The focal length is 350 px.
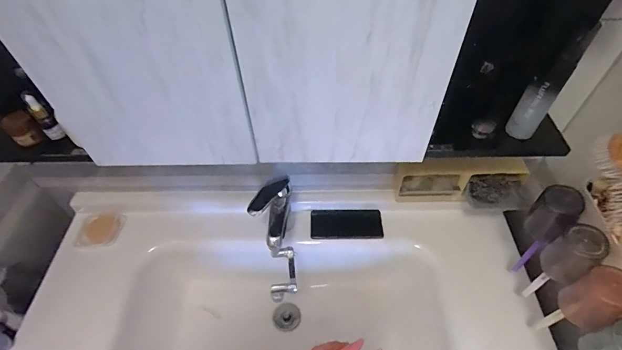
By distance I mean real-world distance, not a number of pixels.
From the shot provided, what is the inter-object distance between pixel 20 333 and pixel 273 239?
52.7 cm

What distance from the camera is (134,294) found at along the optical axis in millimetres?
754

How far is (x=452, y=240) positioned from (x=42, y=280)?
851mm

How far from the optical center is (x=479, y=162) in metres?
0.69

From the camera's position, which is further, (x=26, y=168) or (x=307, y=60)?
(x=26, y=168)

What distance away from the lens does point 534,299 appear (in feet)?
2.17

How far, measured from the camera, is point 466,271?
2.332 feet

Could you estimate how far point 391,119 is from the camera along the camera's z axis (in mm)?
457

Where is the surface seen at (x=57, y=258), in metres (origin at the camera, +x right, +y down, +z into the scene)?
(-0.538, 0.177, 0.739)

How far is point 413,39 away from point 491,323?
0.57 meters

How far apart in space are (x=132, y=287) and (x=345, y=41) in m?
0.69

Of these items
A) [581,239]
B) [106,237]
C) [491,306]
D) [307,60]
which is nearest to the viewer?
[307,60]

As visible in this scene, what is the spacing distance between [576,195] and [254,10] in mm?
504

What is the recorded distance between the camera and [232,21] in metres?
0.35

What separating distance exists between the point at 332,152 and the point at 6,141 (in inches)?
20.77

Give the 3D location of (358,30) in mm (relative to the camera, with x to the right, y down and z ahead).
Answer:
(50, -151, 363)

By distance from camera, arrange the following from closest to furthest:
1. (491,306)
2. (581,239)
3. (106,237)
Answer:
(581,239), (491,306), (106,237)

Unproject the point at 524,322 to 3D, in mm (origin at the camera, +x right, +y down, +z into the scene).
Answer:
(400, 276, 653)

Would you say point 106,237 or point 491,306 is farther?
point 106,237

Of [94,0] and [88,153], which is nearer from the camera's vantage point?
[94,0]

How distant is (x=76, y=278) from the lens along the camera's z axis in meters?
0.73

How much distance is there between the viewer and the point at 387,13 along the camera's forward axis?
350mm

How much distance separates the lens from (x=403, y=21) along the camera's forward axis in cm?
35.6
